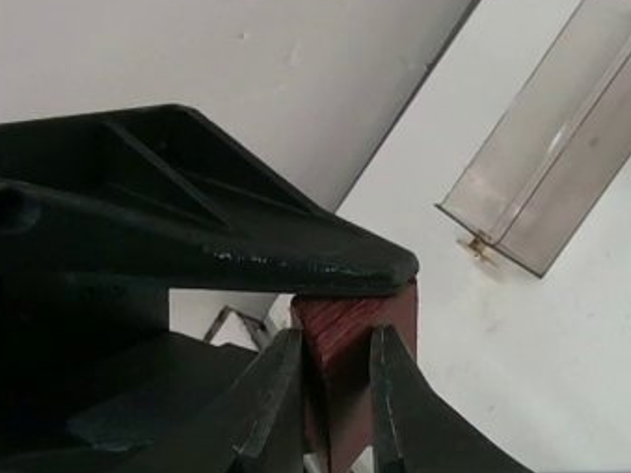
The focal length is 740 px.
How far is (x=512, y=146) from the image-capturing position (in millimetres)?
573

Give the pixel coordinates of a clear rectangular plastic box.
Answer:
(577, 121)

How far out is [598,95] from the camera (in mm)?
574

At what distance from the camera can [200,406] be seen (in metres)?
0.170

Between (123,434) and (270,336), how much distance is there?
683 millimetres

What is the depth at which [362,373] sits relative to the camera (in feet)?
0.483

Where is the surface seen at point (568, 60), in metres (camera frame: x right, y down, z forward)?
(0.198, -0.138, 0.564)

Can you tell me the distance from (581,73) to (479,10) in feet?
0.678

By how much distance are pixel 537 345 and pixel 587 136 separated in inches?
6.51

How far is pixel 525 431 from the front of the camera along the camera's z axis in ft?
1.639

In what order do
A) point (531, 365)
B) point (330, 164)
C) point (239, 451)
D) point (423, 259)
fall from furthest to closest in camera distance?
point (330, 164), point (423, 259), point (531, 365), point (239, 451)

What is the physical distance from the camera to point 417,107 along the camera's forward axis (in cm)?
76.5

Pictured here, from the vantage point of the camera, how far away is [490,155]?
557 mm

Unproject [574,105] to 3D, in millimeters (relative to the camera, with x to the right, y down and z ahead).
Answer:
(210, -107, 585)

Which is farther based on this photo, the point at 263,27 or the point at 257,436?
the point at 263,27

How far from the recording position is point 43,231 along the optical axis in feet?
0.472

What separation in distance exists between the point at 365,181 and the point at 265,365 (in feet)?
2.206

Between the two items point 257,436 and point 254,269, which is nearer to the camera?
point 257,436
